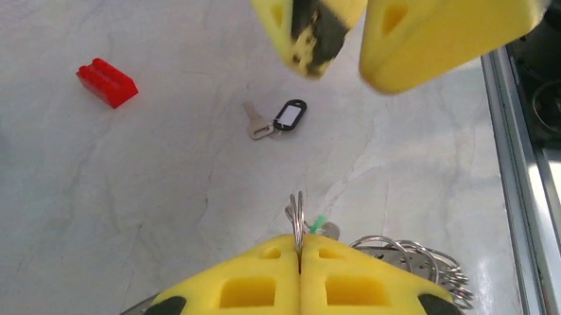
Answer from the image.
Q1. Does the red block lie on the left-hand or right-hand side of the gripper?
A1. left

Q2. Estimate how much forward motion is left before the fingertips draw even with the red block. (in inches)
A2. about 11.8 in

Q3. Still short of the small silver metal key at x=259, y=128 after the jaws advance 4.4 in straight ahead?
A3. yes

Q4. sideways offset the small silver metal key at x=259, y=128 vs gripper
(in inches)
A4. left 1.4 in

